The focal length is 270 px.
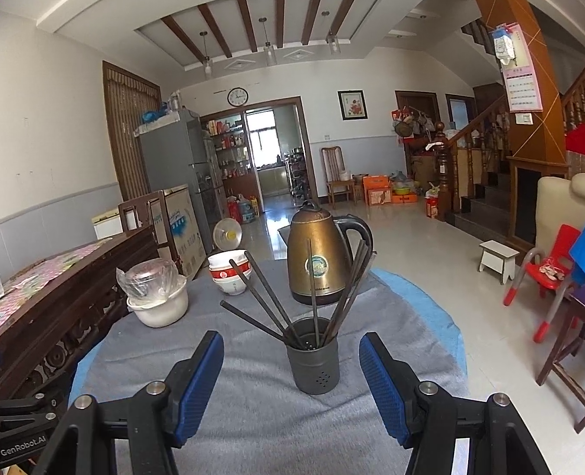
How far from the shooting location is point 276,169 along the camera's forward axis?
16.310 ft

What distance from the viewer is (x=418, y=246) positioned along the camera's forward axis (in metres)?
2.357

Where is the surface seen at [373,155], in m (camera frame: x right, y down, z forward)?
(1.494, -1.542, 4.650)

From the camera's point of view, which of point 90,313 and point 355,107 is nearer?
point 90,313

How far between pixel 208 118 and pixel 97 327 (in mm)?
4555

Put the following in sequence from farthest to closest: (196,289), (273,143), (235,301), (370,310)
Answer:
(273,143), (196,289), (235,301), (370,310)

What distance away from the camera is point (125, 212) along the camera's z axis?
1626 mm

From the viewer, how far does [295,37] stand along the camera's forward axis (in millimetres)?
3163

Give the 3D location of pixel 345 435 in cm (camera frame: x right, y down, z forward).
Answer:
(7.3, 26.3, 28.1)

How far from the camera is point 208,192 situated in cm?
328.2

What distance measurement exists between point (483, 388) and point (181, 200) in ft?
8.951

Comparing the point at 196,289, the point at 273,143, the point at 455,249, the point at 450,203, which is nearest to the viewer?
the point at 196,289

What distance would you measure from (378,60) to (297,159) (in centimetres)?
257.4

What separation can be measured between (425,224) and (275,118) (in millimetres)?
3226

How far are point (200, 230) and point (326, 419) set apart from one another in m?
2.865

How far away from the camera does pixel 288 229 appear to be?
639 millimetres

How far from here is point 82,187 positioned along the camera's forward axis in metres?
1.710

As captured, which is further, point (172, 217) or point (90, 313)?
point (172, 217)

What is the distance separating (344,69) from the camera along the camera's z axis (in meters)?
4.136

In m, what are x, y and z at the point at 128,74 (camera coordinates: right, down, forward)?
(-2.041, -2.148, 2.454)

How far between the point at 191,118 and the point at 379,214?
2.807 m

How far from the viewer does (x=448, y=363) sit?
34.6 cm

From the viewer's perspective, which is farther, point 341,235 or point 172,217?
point 172,217
